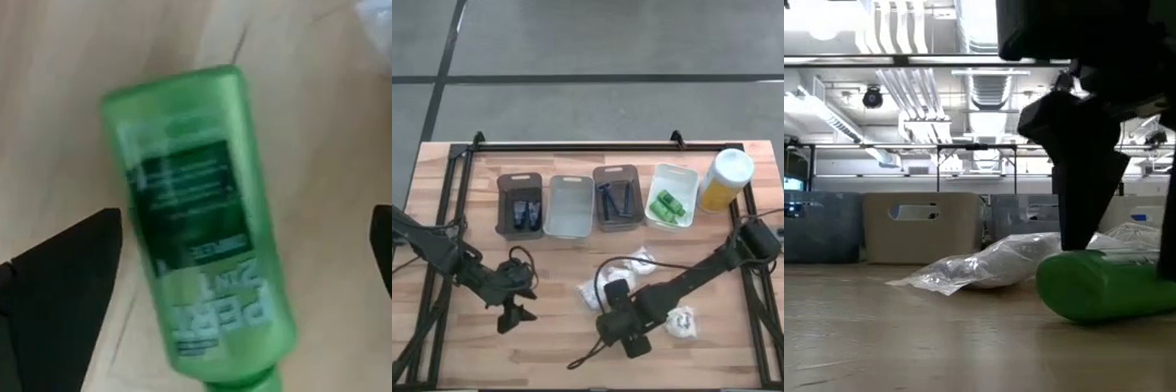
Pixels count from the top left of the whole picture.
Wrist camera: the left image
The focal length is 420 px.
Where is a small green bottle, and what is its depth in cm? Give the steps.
Position in the image: (192, 238)
Edges: (141, 255), (269, 223)
Size in the image = sqrt((269 - 141)**2 + (255 - 223)**2) = 132 px
Physical size ~ 3.2 cm
Depth = focal length * physical size / size in the image = 420 * 3.2 / 132 = 10.2 cm
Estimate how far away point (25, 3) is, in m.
0.115
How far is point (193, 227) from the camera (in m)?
0.098
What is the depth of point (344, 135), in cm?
12.7
